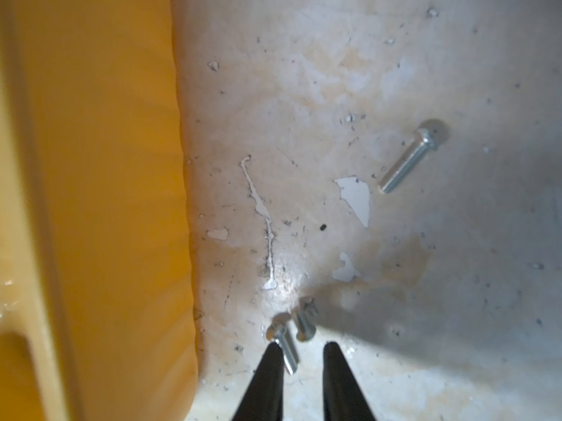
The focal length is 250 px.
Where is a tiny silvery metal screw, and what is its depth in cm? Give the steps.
Location: (276, 333)
Edge pixels: (271, 324), (297, 365)
Apparent size = sqrt((297 - 271)^2 + (365 - 324)^2) = 49 px
Real size ≈ 2.2 cm
Distance from the camera = focal length * real size / apparent size = 250 * 2.2 / 49 = 11.2 cm
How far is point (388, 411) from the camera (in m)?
0.11
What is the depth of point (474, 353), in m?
0.10
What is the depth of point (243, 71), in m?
0.10
